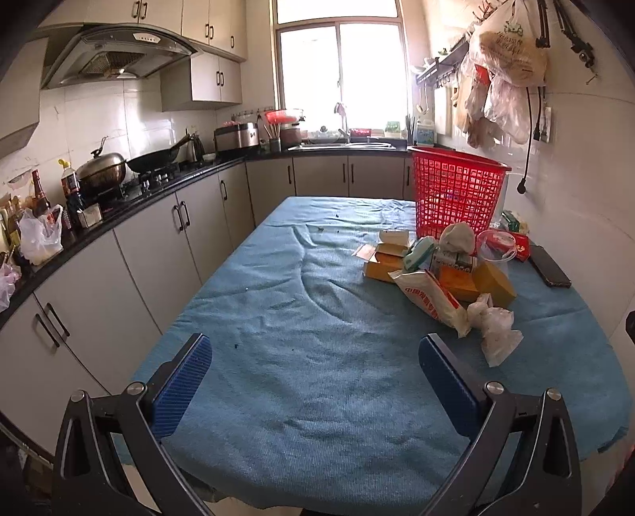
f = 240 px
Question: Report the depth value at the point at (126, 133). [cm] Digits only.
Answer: 98.0

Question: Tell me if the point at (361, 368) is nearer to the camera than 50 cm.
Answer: Yes

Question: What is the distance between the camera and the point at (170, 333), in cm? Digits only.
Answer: 26.6

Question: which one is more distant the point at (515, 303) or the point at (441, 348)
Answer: point at (515, 303)

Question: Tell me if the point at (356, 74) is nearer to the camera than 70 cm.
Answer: No

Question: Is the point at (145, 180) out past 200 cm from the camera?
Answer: No

